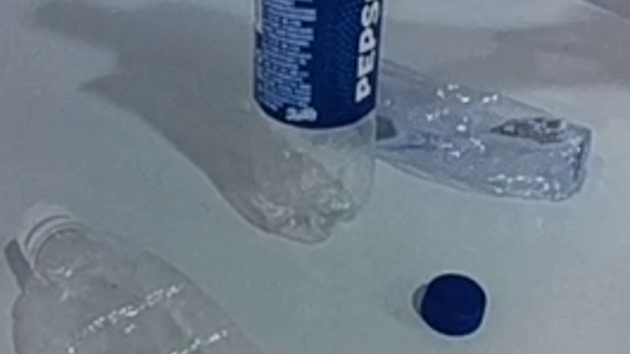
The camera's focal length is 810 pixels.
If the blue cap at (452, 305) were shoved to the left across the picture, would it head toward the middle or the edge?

the middle

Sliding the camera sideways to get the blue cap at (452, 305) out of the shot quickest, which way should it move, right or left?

left

